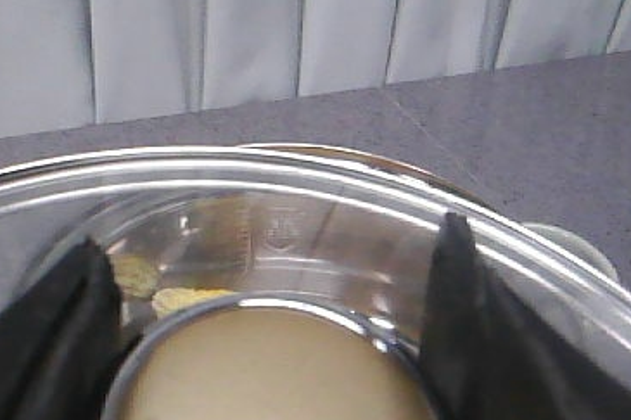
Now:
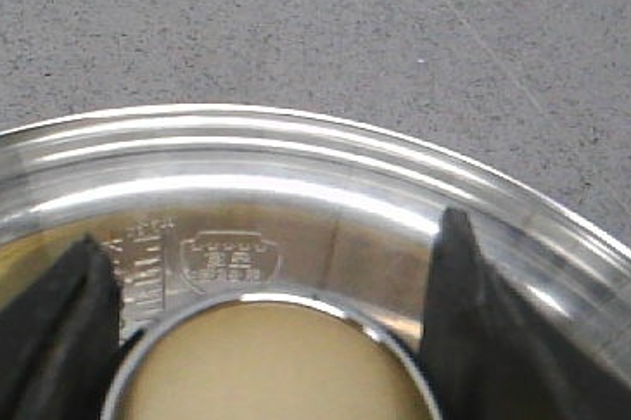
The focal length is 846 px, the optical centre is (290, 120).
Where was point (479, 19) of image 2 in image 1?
[438, 133]
